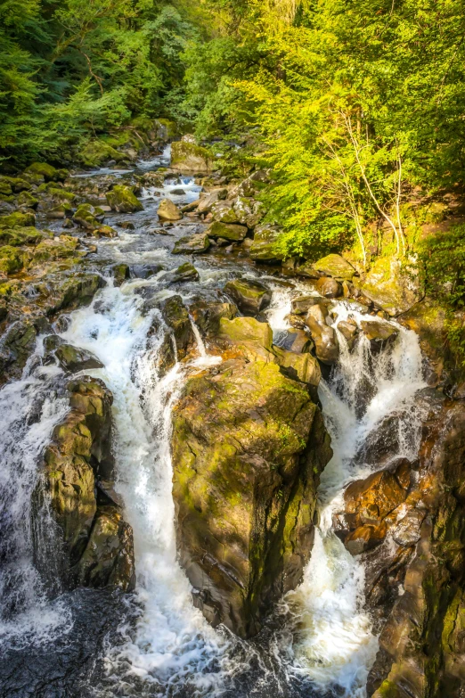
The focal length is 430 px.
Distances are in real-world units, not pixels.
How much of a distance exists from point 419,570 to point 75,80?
34904 mm

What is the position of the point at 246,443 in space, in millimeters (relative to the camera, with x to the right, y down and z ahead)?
(225, 1540, 6945)

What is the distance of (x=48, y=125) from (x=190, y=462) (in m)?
23.6

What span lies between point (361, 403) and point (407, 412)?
3.94 feet

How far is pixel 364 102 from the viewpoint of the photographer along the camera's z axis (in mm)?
9992

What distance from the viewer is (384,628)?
6.05 m

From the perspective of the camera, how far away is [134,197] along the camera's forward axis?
18750mm

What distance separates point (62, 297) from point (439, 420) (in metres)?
9.14

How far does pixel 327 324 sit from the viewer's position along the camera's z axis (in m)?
10.5

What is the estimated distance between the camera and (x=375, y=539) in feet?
24.8

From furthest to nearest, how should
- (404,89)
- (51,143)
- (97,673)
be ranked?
(51,143) > (404,89) > (97,673)

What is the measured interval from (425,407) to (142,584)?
21.6 ft

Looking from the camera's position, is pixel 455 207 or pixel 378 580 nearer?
pixel 378 580

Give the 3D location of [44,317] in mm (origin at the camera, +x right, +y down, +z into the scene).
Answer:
(-4466, -743, 10141)

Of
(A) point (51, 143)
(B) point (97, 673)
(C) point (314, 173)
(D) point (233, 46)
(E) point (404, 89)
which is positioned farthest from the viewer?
(A) point (51, 143)

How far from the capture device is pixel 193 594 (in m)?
7.46

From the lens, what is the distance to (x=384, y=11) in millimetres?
9328

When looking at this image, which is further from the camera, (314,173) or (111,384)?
(314,173)

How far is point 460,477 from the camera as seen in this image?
658cm

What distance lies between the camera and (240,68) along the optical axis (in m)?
15.5

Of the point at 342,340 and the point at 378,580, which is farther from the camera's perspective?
the point at 342,340

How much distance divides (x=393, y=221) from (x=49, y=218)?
12.6 metres

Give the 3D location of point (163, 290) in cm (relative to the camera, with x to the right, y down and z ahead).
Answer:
(-187, -160, 1155)
